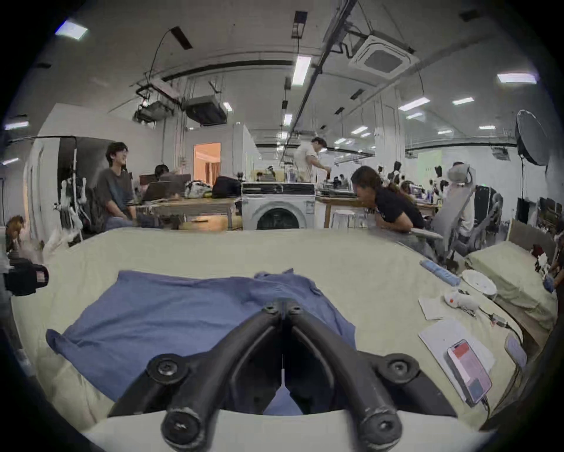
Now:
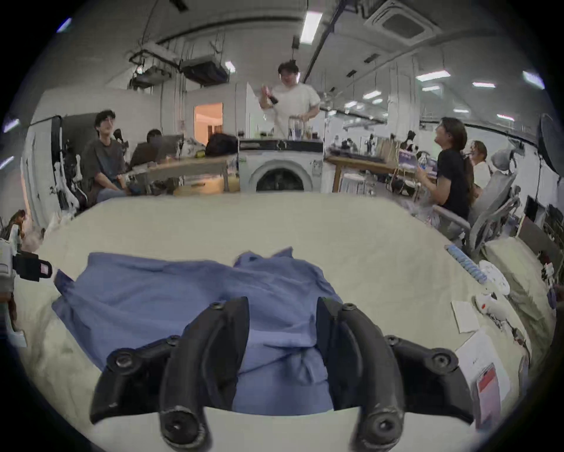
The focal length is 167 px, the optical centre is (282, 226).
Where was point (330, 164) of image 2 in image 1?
[321, 203]
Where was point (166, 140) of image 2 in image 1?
[175, 179]
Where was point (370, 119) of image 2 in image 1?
[359, 153]
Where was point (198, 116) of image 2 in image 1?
[197, 154]
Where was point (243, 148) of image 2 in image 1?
[246, 191]
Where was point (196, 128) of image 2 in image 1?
[196, 165]
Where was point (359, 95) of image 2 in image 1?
[347, 131]
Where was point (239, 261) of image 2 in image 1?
[257, 276]
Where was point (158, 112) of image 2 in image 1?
[160, 147]
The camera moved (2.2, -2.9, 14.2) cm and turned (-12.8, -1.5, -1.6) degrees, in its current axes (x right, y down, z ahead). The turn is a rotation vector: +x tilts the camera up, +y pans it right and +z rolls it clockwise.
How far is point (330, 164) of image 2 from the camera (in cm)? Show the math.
Match in image 1: (321, 203)
Lens distortion: small
Without the rotation = (321, 203) rotated by (12.8, 1.5, 1.6) degrees = (329, 164)
Parallax in x = 329 - 330 = -1 px, too small to triangulate
Estimated depth ≈ 112.4 cm
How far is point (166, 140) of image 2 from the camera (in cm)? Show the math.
Match in image 1: (175, 179)
Lens distortion: too large to triangulate
Estimated depth ≈ 103.7 cm
